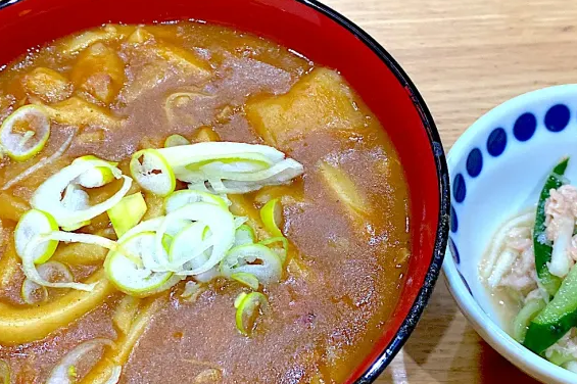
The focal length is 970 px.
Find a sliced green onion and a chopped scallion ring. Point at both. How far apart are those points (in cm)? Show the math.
Sliced green onion: at (231, 165), depth ≈ 27.0 cm
Chopped scallion ring: at (74, 193), depth ≈ 27.2 cm
Offset across the image ≈ 4.5 cm
Depth offset = 27.2 - 27.0 = 0.2 cm
Straight-line distance = sqrt(offset across the image^2 + depth offset^2) = sqrt(4.5^2 + 0.2^2) = 4.5 cm
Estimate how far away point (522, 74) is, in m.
0.35
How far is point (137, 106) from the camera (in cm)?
29.2
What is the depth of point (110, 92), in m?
0.29
